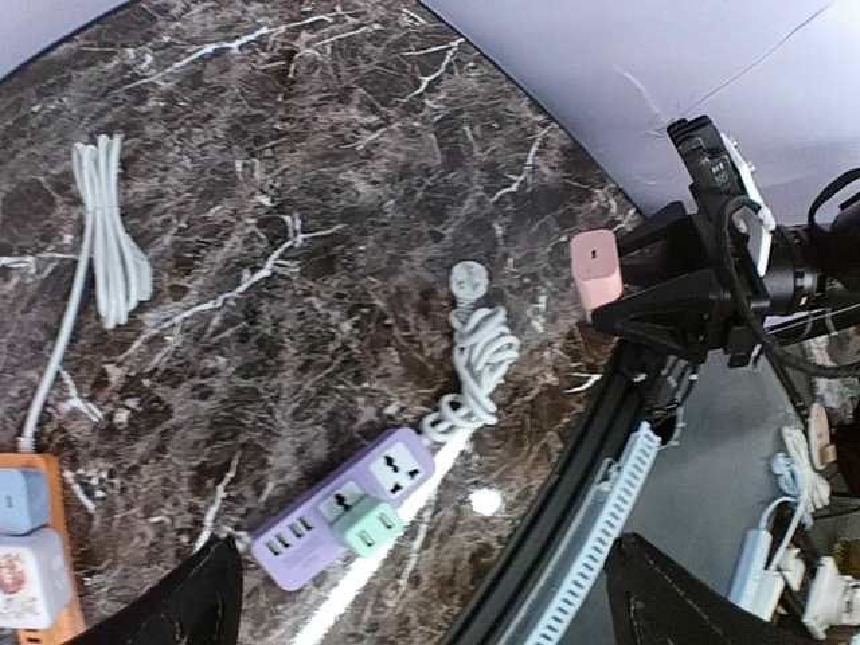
Which way does the orange power strip seen at 70,625 travel if it's shoved inward, toward the photo's middle, right or left?
=> right
Is it untrue that the purple power strip seen at 297,544 is not left of the pink plug?
=> yes
If this photo were flipped left-to-right, would the purple power strip seen at 297,544 be to the right or left of the pink plug?
=> right
A scanner reads this picture one horizontal line at a time, beginning with the top line. Which of the pink plug or the orange power strip seen at 70,625 does it reach first?
=> the pink plug
Moving your eyes upward from the bottom of the picture, which do you hit first: the pink plug or the orange power strip seen at 70,625?
=> the orange power strip
